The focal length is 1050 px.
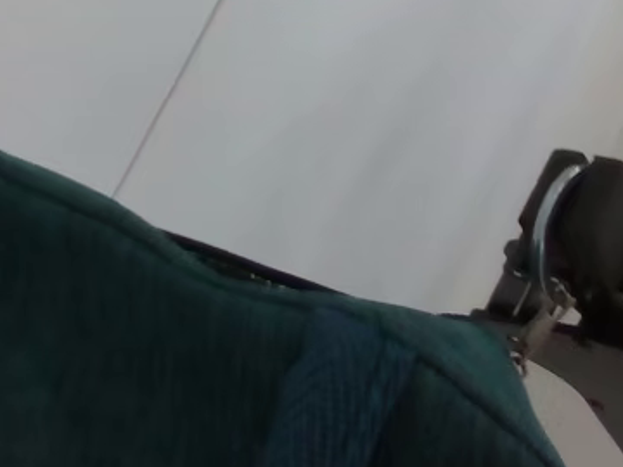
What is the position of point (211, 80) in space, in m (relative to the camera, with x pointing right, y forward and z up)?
(-0.064, 0.675, 0.099)

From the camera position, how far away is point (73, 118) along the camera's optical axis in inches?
23.06

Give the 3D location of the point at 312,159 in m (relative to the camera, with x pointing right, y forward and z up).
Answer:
(0.001, 0.829, 0.058)

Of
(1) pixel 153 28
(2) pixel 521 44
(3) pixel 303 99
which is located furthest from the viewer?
(2) pixel 521 44

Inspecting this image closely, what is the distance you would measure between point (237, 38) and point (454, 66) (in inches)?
13.46

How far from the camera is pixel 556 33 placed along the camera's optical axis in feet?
3.78

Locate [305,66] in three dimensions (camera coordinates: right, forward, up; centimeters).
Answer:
(-0.4, 75.9, 12.1)

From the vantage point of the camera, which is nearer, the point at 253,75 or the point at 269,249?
the point at 253,75

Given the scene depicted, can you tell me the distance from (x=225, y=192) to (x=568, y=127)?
0.70 meters

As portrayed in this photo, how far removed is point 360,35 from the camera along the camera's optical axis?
80.6 centimetres

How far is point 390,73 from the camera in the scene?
0.87 meters

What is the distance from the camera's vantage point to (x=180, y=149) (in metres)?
0.68

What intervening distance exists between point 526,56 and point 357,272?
0.31m

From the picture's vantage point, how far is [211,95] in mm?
683

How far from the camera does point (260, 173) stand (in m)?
0.78

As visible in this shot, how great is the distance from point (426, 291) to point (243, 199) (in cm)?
44.0

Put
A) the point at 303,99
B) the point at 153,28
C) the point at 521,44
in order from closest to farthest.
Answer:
the point at 153,28, the point at 303,99, the point at 521,44

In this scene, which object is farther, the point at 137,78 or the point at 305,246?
the point at 305,246

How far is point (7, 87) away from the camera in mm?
535

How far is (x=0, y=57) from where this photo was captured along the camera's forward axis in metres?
0.52

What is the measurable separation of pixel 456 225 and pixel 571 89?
257 millimetres

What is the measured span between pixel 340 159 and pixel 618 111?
29.52 inches
